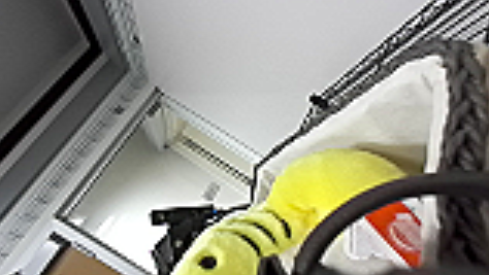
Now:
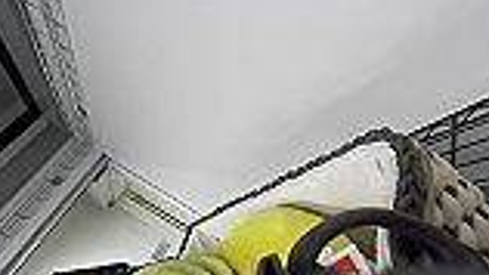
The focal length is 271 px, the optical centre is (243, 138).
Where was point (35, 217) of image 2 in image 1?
[104, 141]
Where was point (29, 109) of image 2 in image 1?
[91, 46]
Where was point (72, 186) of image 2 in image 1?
[132, 116]
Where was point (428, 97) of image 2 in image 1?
out of view
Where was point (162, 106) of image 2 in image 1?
[207, 15]
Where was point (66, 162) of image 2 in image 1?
[125, 94]
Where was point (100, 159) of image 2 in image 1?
[154, 92]
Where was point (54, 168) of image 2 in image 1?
[114, 101]
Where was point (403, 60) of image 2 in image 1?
out of view
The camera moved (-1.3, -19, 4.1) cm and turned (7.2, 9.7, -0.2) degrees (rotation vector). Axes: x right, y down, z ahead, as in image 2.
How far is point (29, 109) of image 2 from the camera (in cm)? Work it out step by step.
Match in image 1: (91, 46)
Lens distortion: small
Corrected for the turn = (91, 46) rotated by (-7.2, -9.7, 0.2) degrees = (31, 74)
Disparity in y = 74 - 109 = -35 px
Pixels from centre = 74 - 138 = -64 px
Depth = (focal length × move down - pixels from centre × move ahead) / disparity = (271 × (-19) - (-64) × 4.1) / (-35) = (-5149 - (-262.4)) / (-35) = -4886.6 / (-35) = 139.6 cm
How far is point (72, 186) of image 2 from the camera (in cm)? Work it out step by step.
Match in image 1: (132, 116)
Lens distortion: small
Corrected for the turn = (132, 116) rotated by (-7.2, -9.7, 0.2) degrees = (74, 149)
Disparity in y = 149 - 186 = -37 px
Pixels from centre = 149 - 138 = 11 px
Depth = (focal length × move down - pixels from centre × move ahead) / disparity = (271 × (-19) - 11 × 4.1) / (-37) = (-5149 - 45.1) / (-37) = -5194.1 / (-37) = 140.4 cm
